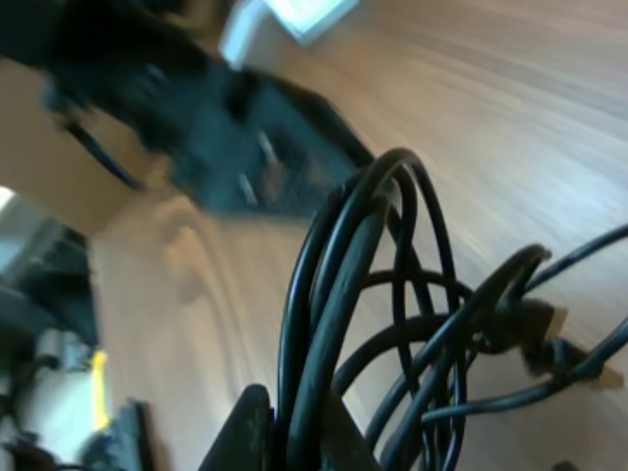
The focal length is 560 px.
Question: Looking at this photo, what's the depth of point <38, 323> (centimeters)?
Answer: 269.5

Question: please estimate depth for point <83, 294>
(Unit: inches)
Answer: 96.2

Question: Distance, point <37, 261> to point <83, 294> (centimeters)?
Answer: 31.3

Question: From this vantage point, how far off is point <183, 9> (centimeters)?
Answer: 30.4

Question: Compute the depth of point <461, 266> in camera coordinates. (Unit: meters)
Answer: 0.424

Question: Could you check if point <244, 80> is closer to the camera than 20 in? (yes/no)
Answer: Yes

